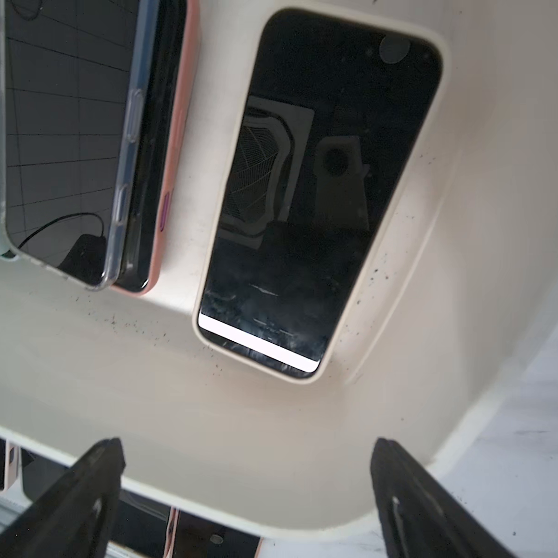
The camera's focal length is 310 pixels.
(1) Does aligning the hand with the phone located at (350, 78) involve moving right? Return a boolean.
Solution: true
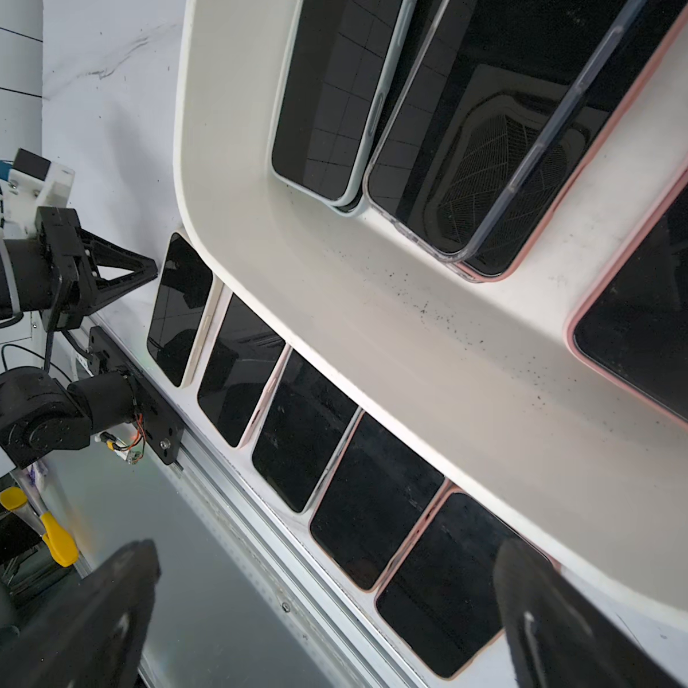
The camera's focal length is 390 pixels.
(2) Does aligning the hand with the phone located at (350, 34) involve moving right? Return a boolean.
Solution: true
